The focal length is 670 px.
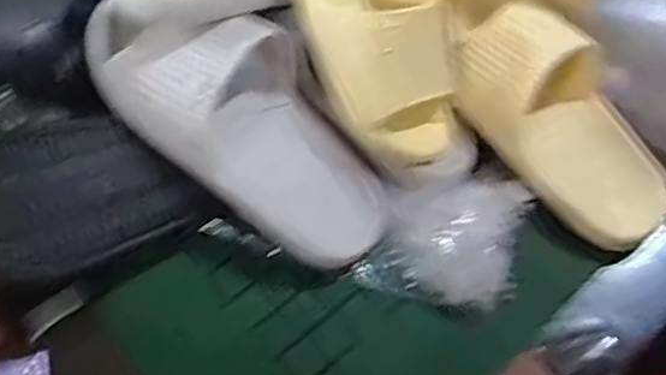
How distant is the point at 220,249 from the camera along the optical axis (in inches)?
20.76

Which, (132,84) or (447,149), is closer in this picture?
(132,84)

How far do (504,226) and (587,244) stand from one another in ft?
0.222

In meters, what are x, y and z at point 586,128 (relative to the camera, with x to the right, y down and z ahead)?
(0.202, -0.048, 0.541)

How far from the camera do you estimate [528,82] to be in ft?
1.719

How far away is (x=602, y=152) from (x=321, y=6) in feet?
0.827

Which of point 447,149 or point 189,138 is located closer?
point 189,138

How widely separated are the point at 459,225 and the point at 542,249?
0.221 ft

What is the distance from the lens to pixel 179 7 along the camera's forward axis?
0.482m

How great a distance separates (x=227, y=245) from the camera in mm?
527

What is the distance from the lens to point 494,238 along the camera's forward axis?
529 mm

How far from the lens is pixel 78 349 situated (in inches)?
19.99

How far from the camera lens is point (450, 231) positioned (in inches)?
20.82

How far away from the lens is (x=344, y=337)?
52.8 cm

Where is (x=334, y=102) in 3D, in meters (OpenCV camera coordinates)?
(0.001, -0.065, 0.512)

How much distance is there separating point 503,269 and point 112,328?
0.982 feet

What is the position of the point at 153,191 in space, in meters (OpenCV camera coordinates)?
(-0.142, 0.003, 0.531)

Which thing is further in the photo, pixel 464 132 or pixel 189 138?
pixel 464 132

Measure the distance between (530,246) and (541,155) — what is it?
0.236 ft

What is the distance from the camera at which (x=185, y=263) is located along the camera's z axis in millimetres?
523

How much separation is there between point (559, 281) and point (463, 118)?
0.149 metres
